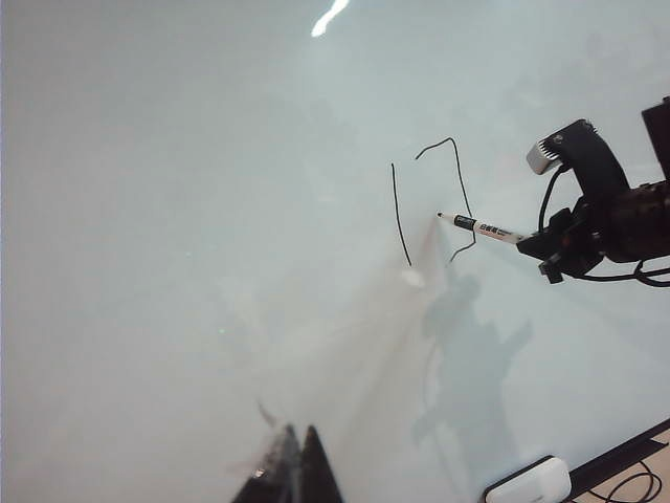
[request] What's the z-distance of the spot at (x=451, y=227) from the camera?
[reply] Around 61.3cm.
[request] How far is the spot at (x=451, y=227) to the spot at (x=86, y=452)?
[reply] Roughly 50.2cm in a straight line.
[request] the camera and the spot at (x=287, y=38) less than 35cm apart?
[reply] No
